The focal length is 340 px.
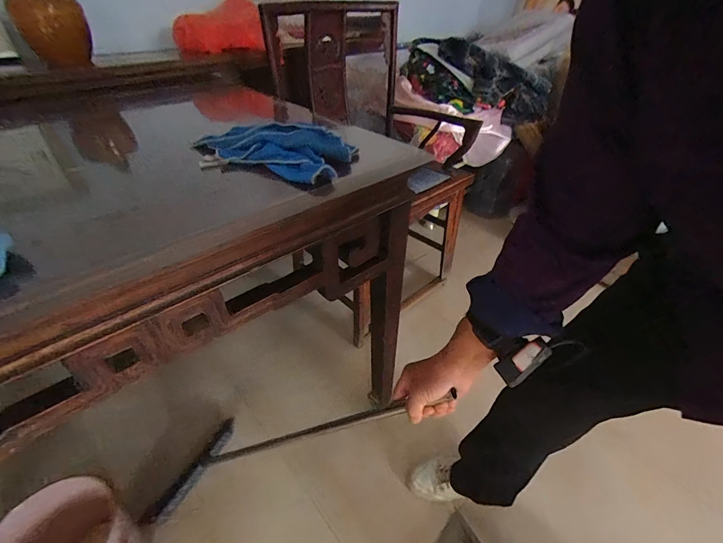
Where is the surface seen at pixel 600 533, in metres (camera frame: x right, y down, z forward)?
(0.615, 0.672, 0.875)

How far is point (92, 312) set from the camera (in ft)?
1.229

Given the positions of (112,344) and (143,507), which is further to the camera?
(143,507)

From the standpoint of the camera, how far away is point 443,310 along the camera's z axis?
1482mm

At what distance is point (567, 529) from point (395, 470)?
18.33 inches

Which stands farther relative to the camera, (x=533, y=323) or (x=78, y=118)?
(x=78, y=118)

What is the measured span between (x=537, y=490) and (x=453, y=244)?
89.6cm

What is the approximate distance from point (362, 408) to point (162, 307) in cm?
92.6

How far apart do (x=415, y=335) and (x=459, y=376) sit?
95.1 cm

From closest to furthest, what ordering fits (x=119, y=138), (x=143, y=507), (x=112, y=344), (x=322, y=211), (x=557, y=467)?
(x=112, y=344) < (x=322, y=211) < (x=143, y=507) < (x=557, y=467) < (x=119, y=138)

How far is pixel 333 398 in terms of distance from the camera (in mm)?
1208

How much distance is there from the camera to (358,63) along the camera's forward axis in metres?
1.863

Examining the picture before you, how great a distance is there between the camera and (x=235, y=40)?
120.4 cm

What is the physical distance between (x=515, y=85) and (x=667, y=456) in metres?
1.389

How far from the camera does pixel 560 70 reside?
71.80 inches

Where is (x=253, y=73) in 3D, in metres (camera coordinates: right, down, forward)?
(-0.359, -0.657, 1.135)

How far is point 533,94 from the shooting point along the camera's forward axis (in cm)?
147.6

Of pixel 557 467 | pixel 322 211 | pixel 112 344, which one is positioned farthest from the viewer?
pixel 557 467

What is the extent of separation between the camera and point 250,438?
107.4 centimetres

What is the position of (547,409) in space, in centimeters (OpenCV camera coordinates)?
(32.8, 24.2, 60.1)

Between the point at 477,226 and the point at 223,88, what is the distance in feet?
4.552

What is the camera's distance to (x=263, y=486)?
3.158 feet
